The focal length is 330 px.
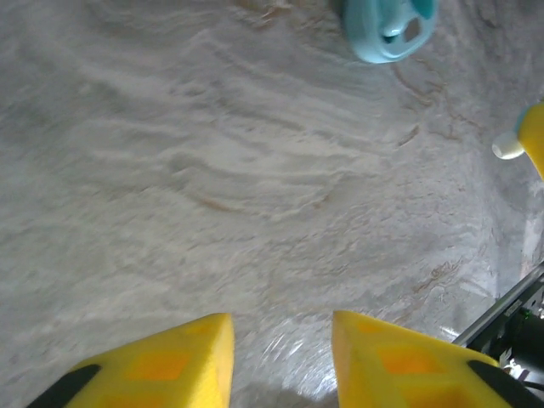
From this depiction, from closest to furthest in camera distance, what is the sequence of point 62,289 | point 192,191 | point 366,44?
point 62,289, point 192,191, point 366,44

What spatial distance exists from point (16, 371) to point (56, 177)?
0.203 feet

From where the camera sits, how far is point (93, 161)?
10.5 centimetres

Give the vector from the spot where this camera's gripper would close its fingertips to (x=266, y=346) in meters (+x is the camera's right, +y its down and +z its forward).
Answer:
(-0.006, 0.036, 0.073)

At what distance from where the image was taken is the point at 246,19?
0.421ft

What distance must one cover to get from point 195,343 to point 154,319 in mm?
65

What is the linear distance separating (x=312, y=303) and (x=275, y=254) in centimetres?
4.2

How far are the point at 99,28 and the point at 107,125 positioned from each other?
0.094 ft

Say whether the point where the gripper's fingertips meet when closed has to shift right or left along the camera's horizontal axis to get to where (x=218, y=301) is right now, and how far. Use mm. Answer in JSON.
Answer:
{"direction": "left", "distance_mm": 26}

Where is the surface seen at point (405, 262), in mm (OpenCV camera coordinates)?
(90, 40, 232)

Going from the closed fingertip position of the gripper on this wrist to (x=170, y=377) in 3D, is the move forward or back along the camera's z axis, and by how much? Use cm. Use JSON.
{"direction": "back", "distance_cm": 3.3}

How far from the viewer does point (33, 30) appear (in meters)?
0.09

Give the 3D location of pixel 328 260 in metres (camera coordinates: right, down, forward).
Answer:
(0.029, 0.031, 0.182)

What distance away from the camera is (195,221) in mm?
130

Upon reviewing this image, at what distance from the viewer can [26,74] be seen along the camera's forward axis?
0.09 metres

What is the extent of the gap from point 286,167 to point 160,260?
6.8cm

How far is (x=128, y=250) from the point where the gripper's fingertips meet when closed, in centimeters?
6.1

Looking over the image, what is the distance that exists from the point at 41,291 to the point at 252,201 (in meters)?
0.08

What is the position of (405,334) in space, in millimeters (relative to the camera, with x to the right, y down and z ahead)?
(29, 29, 73)

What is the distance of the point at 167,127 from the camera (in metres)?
0.12

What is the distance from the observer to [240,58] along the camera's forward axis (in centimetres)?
13.0

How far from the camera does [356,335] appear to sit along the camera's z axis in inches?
2.90

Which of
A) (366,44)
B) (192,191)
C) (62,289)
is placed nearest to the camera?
(62,289)

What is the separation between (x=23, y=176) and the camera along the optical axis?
9.5cm

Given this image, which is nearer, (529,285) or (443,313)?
(443,313)

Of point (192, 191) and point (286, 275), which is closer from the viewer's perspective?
point (192, 191)

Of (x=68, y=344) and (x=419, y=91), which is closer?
(x=68, y=344)
